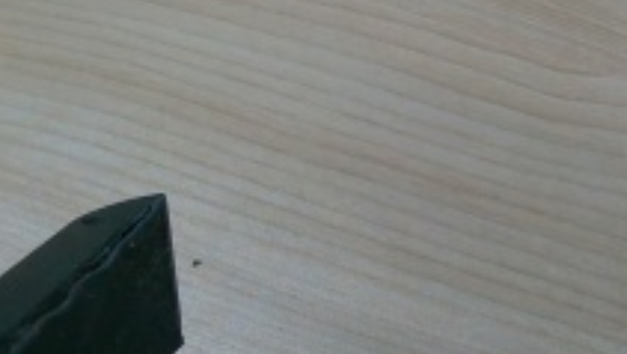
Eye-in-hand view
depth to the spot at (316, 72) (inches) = 6.7
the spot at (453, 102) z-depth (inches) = 6.4
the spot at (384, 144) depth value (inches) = 6.1
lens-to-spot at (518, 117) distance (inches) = 6.2
